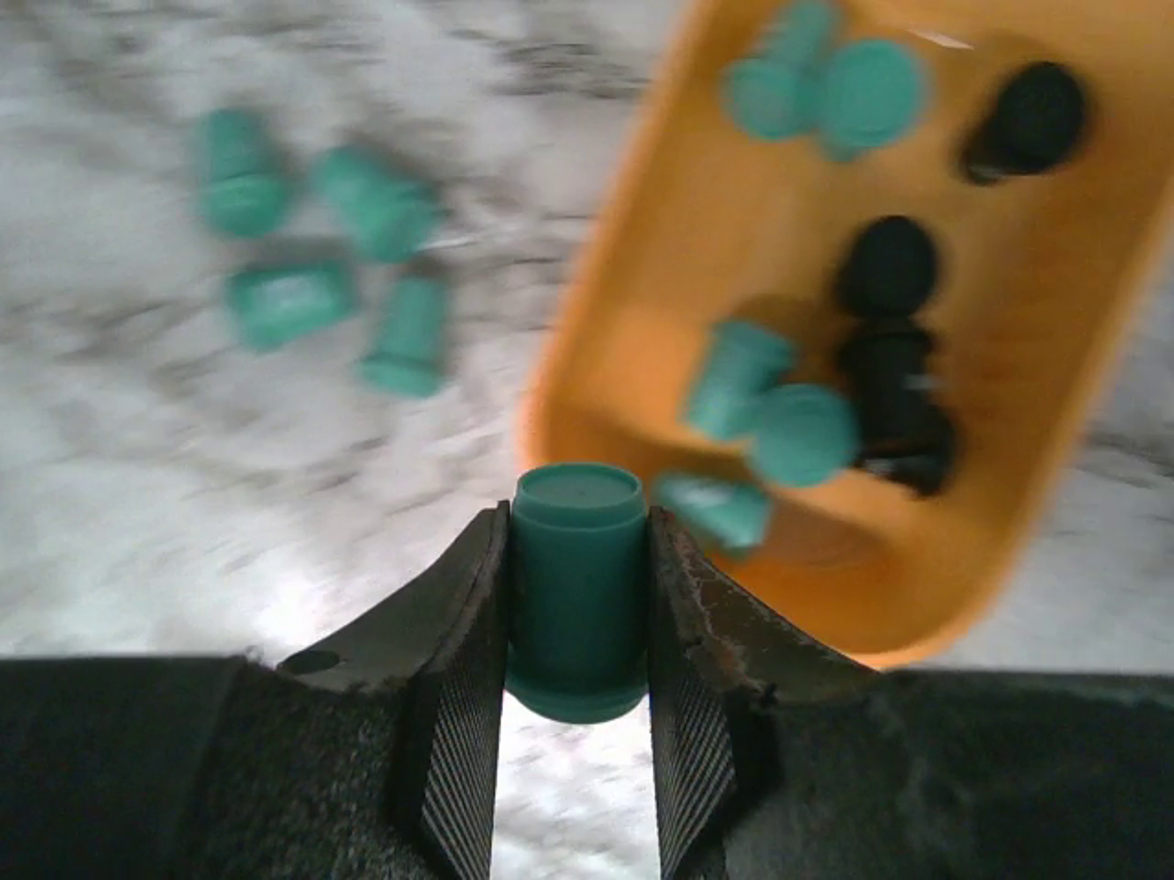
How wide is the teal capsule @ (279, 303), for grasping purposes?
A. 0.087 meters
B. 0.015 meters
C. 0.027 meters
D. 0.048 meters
C
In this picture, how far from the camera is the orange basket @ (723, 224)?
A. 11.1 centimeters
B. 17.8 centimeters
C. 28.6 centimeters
C
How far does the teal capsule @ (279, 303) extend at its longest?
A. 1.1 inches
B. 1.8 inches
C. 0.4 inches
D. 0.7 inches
B
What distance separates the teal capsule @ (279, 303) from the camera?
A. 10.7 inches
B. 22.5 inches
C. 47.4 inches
A
